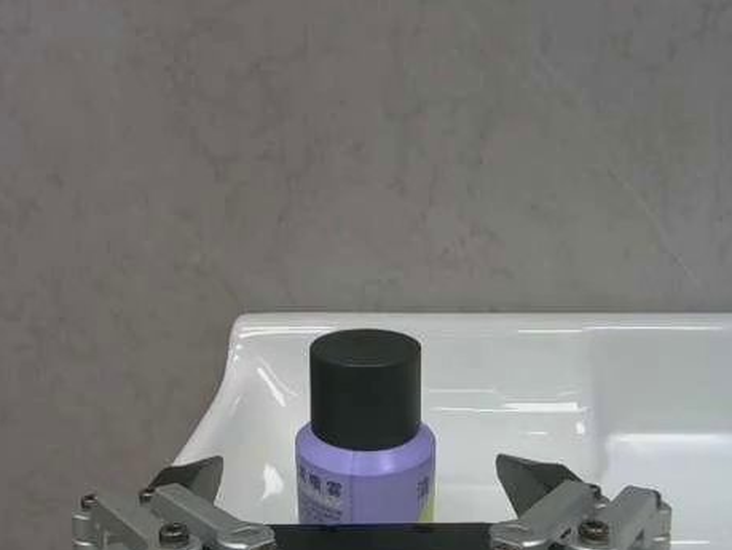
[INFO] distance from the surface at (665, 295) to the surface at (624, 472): 4.4 inches.
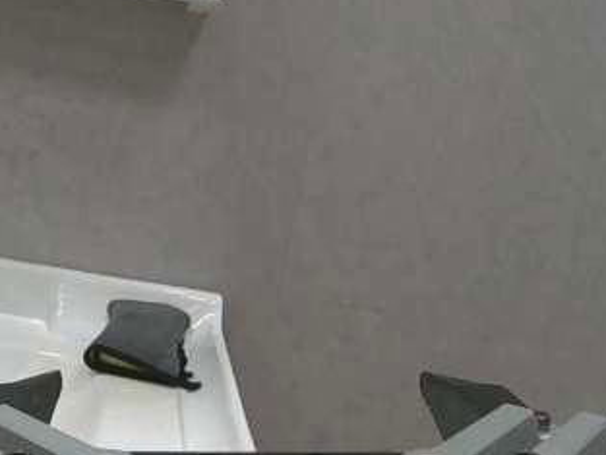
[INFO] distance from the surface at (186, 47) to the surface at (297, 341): 16.9 inches.
